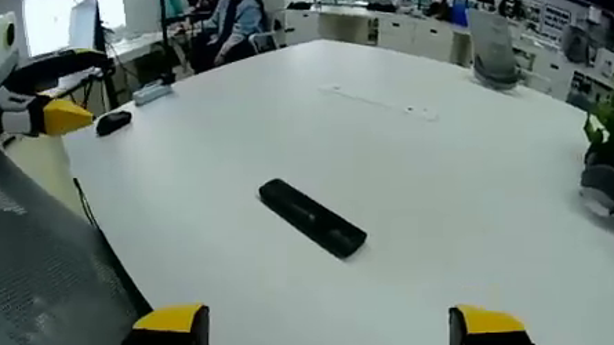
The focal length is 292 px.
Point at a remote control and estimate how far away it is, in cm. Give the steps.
Pixel: (312, 218)
Endpoints: (301, 232), (319, 202)
Size in the image = √((319 − 301)² + (232 − 202)²) = 35 px
Actual size ≈ 4.1 cm
Depth = focal length × actual size / size in the image = 292 × 4.1 / 35 = 34.2 cm
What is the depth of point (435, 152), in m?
0.466
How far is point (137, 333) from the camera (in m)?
0.076
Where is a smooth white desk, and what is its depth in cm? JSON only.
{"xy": [442, 178], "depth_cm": 40.8}
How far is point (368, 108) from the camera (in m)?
0.606
